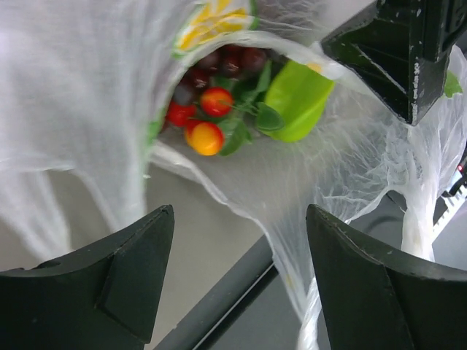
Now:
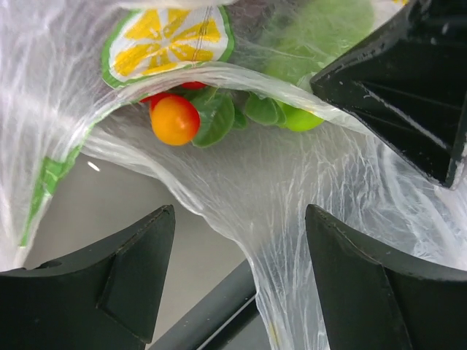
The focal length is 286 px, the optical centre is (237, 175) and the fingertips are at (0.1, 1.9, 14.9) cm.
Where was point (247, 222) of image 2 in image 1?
[261, 203]
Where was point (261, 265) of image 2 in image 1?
[275, 233]
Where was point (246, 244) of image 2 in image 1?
[261, 220]
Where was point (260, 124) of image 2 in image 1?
[266, 135]
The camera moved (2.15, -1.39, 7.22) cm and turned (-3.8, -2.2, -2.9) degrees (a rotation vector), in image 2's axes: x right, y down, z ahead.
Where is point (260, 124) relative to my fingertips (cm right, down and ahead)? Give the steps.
Match in image 1: (266, 135)
Lens distortion: too large to triangulate
Depth by eye ≈ 19.3 cm
Right of the camera = (x − centre x) × depth ÷ focal length = (260 − 237) × 19.3 ÷ 286 = 1.6 cm
Down from the camera = (y − centre y) × depth ÷ focal length = (124 − 175) × 19.3 ÷ 286 = -3.4 cm
From the fingertips = (right, down, depth) − fingertips = (1.6, -3.4, 19.3) − (0.1, 1.9, 14.9) = (1.5, -5.3, 4.4) cm
Between the fingers? no
